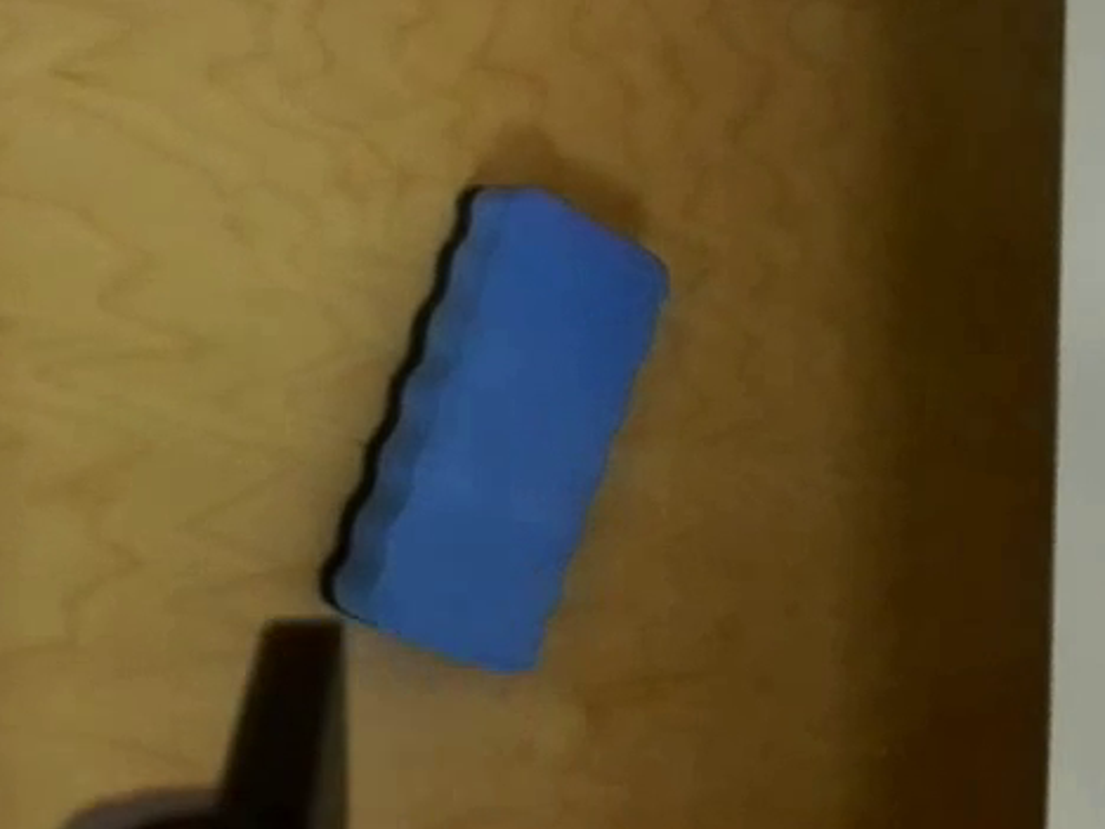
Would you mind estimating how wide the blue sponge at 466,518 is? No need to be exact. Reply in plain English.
Approximately 54mm.

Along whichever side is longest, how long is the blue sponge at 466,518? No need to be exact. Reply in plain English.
close to 106mm

